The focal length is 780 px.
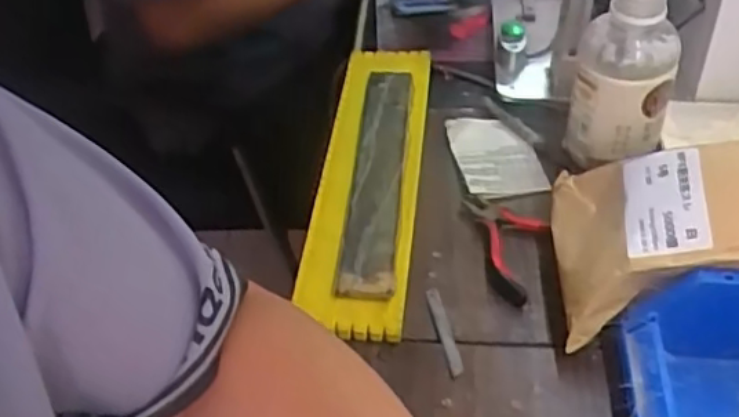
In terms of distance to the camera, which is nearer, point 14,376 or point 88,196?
point 14,376

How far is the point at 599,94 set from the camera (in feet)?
2.006

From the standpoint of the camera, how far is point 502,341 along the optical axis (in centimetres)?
54.2

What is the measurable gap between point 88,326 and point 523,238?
365 mm

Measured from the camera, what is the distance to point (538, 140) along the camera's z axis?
0.695 meters

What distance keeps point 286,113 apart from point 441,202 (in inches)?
14.50

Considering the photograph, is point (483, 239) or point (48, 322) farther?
point (483, 239)

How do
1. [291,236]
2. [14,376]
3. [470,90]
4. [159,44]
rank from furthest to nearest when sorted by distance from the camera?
[291,236]
[159,44]
[470,90]
[14,376]

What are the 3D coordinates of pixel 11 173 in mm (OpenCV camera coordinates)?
(-136, -13, 295)

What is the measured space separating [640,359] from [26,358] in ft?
1.158

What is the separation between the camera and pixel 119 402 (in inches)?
13.84

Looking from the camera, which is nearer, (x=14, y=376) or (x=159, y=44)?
(x=14, y=376)

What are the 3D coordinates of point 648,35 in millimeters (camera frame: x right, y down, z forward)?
(211, -131, 586)

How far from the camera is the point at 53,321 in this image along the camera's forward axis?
315 mm

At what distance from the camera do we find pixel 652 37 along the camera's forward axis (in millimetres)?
585

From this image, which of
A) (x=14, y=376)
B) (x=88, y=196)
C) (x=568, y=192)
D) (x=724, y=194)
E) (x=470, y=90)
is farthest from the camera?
(x=470, y=90)

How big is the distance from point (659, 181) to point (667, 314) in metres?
0.087

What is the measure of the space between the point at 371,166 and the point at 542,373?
22.8 cm

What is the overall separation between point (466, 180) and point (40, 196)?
1.375ft

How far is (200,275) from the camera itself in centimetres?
36.1

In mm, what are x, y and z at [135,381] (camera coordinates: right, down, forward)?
(-104, 77, 345)

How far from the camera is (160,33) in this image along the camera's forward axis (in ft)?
2.695

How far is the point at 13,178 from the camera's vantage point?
0.965ft
